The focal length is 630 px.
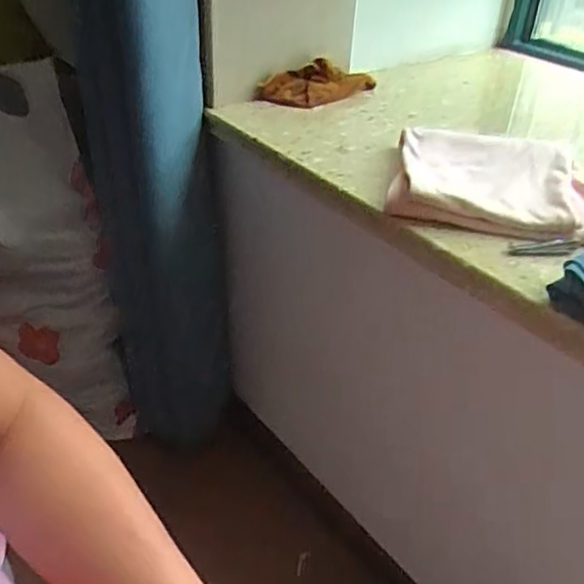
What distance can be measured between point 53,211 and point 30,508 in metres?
0.753

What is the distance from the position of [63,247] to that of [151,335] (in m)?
0.245

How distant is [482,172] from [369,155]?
164 mm

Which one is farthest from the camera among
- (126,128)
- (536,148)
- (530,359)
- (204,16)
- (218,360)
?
(218,360)

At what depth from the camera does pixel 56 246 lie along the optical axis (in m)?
1.060

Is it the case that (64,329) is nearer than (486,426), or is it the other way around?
(486,426)

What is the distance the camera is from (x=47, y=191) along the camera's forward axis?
1.029 m

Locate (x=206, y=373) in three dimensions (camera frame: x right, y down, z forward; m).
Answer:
(-0.169, 0.161, 1.241)

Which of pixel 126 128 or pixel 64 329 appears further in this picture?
pixel 64 329

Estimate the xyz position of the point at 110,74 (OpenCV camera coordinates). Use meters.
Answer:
(-0.258, -0.308, 0.909)

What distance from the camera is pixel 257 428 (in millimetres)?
1228

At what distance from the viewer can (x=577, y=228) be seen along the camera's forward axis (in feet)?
2.214

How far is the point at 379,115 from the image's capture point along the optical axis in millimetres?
985

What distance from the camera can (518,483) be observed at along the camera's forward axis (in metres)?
0.876

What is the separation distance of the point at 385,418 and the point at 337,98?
0.526 metres

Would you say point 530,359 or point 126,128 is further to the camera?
point 126,128

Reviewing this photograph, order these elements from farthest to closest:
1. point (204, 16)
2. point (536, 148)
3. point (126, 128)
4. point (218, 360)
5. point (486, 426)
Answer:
point (218, 360) > point (204, 16) > point (126, 128) > point (486, 426) > point (536, 148)

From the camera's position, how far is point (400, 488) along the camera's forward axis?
42.02 inches

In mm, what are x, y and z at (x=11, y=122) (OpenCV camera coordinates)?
(-430, -259, 979)

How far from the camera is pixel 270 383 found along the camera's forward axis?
118.6cm

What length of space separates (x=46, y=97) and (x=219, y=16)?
32.7cm

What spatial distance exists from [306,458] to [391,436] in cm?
20.6

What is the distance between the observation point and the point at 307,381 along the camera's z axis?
1124mm
